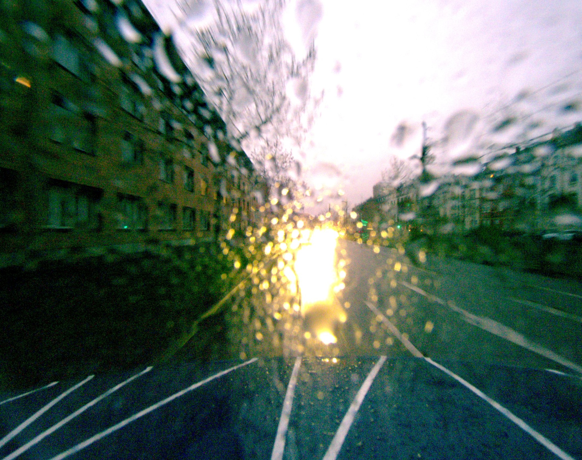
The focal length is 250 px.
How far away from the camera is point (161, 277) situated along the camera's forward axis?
780 cm

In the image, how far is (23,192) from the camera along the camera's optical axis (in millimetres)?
9087

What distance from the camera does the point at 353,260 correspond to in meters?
13.6

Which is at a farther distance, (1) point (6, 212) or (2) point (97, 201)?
(2) point (97, 201)

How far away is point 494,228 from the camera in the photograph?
165ft

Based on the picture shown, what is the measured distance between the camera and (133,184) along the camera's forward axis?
48.5 feet

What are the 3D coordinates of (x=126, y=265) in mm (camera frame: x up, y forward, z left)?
(-1470, 10479, 6727)

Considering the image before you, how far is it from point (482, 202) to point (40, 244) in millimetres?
67984

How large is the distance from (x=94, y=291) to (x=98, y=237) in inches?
296

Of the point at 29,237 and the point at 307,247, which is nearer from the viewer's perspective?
the point at 29,237

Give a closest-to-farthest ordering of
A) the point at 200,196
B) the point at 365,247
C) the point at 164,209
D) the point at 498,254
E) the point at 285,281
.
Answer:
the point at 285,281 < the point at 498,254 < the point at 164,209 < the point at 365,247 < the point at 200,196

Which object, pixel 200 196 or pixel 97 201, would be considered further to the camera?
pixel 200 196

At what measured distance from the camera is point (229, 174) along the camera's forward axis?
34.7 metres

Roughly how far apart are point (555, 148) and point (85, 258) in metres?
63.6

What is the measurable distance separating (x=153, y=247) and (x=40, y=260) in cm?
718

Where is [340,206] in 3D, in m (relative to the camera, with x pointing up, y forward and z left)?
(4.47, 47.98, -9.69)

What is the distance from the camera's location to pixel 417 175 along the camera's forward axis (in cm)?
2117

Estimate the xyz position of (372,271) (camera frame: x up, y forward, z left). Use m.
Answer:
(-1.63, 9.61, -3.21)

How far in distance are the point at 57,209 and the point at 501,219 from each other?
6416 cm

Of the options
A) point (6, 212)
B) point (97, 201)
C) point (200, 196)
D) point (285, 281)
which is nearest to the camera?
point (285, 281)

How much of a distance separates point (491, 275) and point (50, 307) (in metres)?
11.9

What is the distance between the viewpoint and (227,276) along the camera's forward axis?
825 cm

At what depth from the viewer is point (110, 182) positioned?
1310 centimetres
